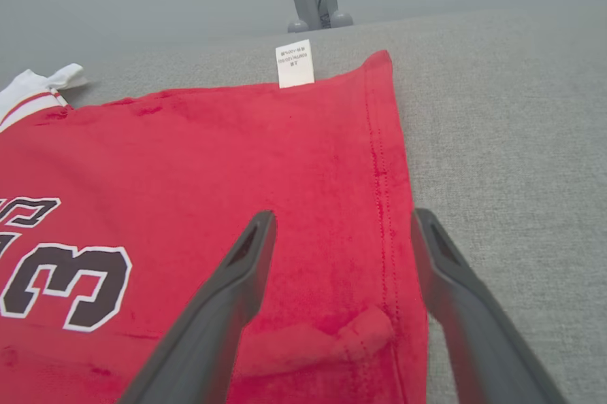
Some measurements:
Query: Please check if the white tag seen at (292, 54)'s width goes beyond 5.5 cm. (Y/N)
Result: N
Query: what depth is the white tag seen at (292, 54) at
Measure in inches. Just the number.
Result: 9.1
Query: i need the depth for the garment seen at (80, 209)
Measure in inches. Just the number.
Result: 7.5
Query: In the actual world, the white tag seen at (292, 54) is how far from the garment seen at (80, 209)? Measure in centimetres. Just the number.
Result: 16.2
